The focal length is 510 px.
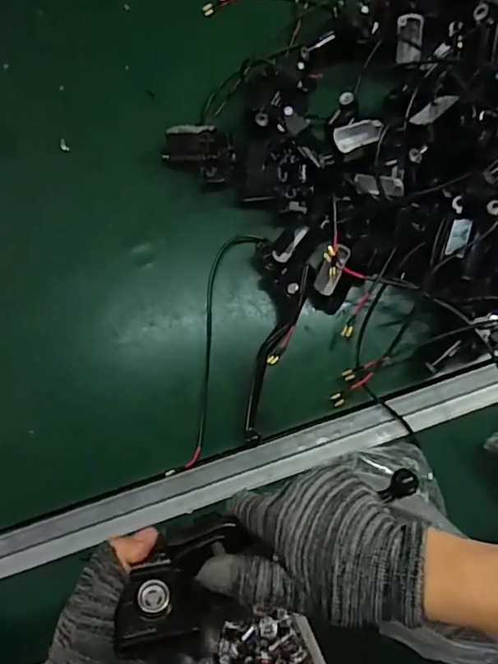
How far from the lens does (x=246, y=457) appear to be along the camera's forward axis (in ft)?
1.661

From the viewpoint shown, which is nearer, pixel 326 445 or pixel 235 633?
pixel 235 633

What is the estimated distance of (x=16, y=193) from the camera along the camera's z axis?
56.6 cm

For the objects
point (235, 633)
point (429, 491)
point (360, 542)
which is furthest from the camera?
point (429, 491)

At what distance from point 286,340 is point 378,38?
1.103 feet

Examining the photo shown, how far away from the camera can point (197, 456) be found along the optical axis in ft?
1.681

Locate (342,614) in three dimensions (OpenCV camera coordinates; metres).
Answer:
(0.054, 0.162, 0.294)

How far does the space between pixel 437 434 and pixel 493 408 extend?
61mm

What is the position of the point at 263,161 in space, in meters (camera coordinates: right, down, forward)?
(0.015, -0.174, 0.524)

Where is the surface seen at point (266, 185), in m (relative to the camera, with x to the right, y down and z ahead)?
(0.018, -0.150, 0.524)

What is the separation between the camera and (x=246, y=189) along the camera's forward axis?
531 millimetres

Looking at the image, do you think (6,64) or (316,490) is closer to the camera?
(316,490)

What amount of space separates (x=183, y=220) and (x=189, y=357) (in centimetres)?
14.4

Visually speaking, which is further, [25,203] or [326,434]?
[25,203]

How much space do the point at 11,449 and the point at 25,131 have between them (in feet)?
1.170

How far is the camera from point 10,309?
596mm

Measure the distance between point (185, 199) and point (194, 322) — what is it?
0.132 meters

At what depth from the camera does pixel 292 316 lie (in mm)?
513

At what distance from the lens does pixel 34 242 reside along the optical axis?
588mm

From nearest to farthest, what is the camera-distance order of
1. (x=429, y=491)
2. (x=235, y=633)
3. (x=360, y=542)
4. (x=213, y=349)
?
(x=360, y=542) → (x=235, y=633) → (x=429, y=491) → (x=213, y=349)

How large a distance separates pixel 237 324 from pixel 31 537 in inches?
11.52

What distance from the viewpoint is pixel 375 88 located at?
21.98 inches

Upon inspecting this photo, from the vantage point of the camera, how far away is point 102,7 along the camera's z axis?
553 millimetres
